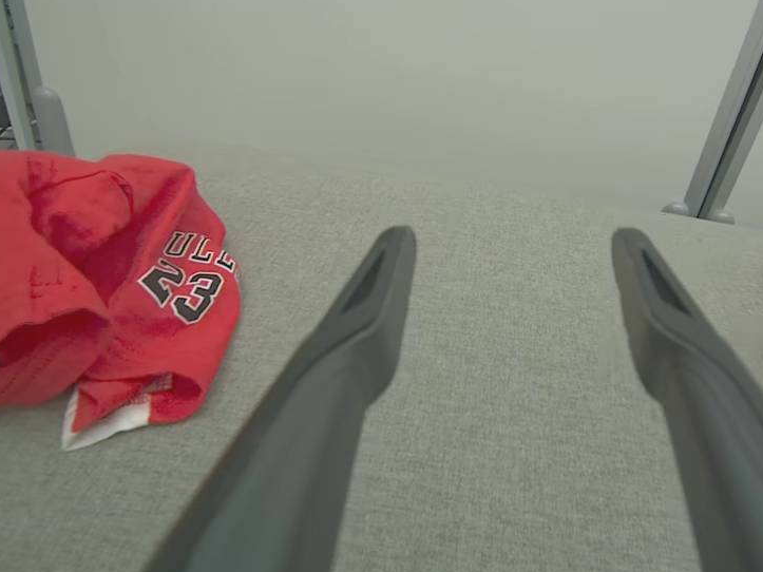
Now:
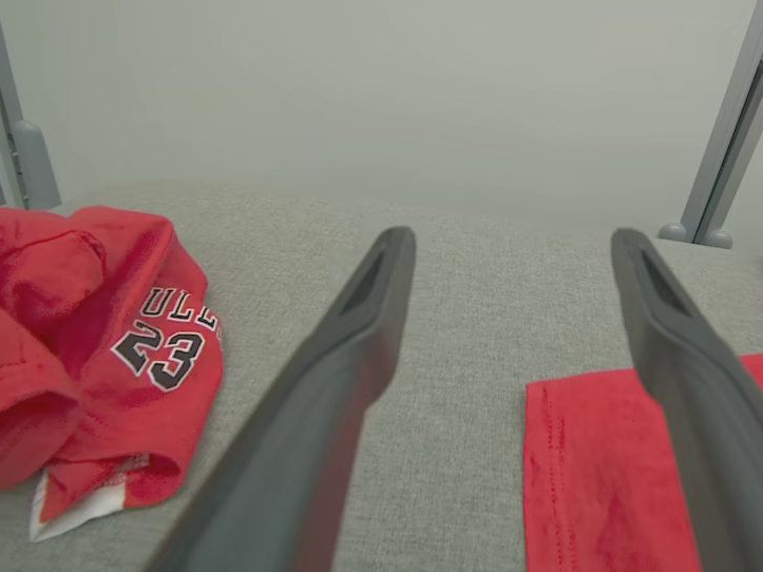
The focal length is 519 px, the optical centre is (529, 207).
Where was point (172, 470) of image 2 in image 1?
[193, 392]
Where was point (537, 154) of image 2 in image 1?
[544, 130]
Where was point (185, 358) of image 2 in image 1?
[205, 294]
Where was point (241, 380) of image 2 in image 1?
[257, 318]
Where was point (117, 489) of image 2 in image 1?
[142, 407]
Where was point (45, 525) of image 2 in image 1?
[76, 435]
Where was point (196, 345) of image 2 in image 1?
[216, 284]
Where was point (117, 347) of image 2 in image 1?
[143, 280]
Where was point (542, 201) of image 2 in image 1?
[548, 177]
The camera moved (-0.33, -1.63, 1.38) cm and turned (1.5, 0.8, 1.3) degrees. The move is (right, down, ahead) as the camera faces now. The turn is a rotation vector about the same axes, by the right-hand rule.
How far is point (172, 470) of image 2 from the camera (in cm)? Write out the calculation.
In image 1: (193, 392)
Lens distortion: too large to triangulate
Depth by eye ~ 19.8 cm
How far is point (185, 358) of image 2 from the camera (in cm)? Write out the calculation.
In image 1: (205, 294)
Lens distortion: small
Without the rotation = (205, 294) rotated by (-1.5, -0.8, -1.3) degrees = (195, 316)
Disparity in y = 316 - 358 = -42 px
Pixels from centre = 316 - 207 = 109 px
Depth = (focal length * move down - pixels from centre * move ahead) / disparity = (519 * (-1.63) - 109 * 1.38) / (-42) = (-845.97 - 150.42) / (-42) = -996.39 / (-42) = 23.7 cm
